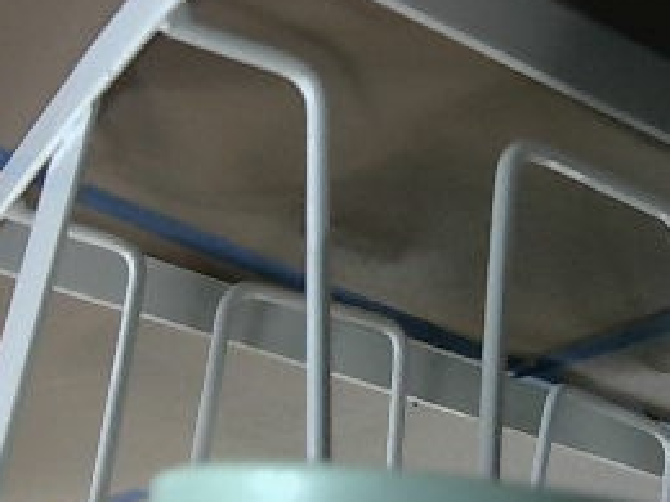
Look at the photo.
distance camera to the surface at x=155, y=191	25cm
distance camera to the surface at x=331, y=485	11cm
distance camera to the surface at x=94, y=68	20cm
distance camera to the surface at x=246, y=307	28cm
distance camera to the surface at x=542, y=230	24cm
distance camera to the surface at x=635, y=150	21cm
